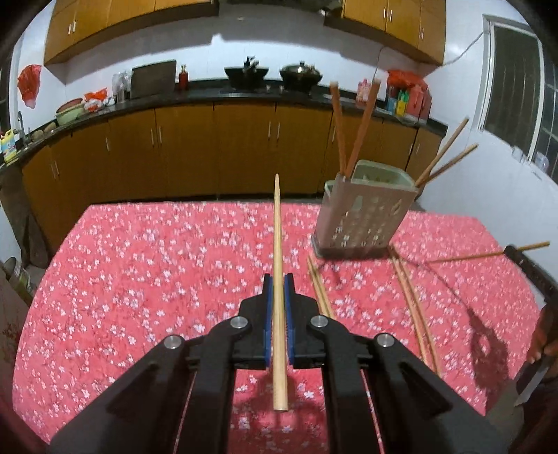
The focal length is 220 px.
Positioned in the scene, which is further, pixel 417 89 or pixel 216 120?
pixel 417 89

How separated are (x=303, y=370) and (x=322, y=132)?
1414 millimetres

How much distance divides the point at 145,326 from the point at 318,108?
141.3 cm

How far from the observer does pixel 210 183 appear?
1.448 m

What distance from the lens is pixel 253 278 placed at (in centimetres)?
29.5

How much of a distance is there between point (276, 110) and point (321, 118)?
0.307m

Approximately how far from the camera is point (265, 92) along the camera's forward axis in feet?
3.952

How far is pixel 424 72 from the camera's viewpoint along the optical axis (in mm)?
1377

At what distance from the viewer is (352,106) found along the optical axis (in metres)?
1.243

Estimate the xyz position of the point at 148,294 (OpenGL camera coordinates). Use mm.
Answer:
(-179, -91, -247)

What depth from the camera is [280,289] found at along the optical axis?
0.365ft

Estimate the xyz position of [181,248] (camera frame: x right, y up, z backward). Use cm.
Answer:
(-15.6, -3.2, -32.1)

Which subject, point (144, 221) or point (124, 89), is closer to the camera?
point (144, 221)

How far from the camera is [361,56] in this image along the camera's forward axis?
4.605 feet

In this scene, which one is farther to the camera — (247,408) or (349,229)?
(349,229)

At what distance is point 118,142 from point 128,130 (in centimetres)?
11.9

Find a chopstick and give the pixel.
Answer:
(277, 265)

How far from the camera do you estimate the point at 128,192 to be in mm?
1329
